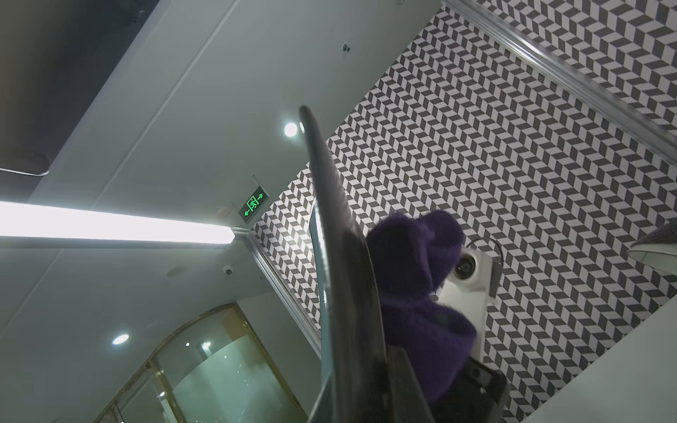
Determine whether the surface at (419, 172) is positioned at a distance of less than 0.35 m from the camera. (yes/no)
No.

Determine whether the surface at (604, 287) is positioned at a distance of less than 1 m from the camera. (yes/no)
Yes.

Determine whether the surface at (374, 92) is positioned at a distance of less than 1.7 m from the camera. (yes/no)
Yes.

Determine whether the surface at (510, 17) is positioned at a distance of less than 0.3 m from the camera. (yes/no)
No.

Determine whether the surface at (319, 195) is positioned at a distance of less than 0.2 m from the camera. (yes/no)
Yes.

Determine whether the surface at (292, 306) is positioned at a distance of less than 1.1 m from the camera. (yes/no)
Yes.

